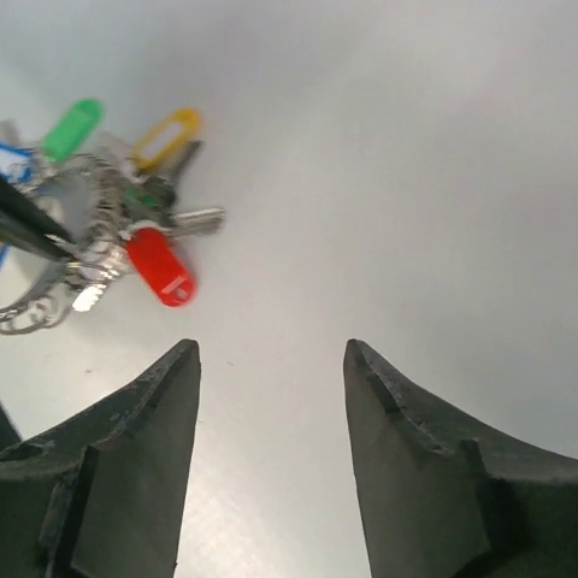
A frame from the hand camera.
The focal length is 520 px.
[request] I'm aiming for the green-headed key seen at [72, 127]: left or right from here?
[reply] left
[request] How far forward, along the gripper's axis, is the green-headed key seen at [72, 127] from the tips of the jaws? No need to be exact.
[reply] 21cm
